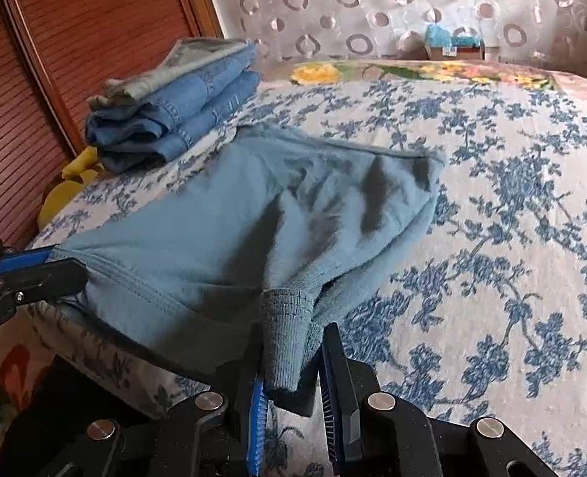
The actual distance between the spot at (505,45) and the spot at (150,151) is close to 192.6 centimetres.
A straight line from the spot at (342,20) to the spot at (7,180) would be 181.0 centimetres long.
The distance from the camera to the spot at (7,180) is 66.2 centimetres.
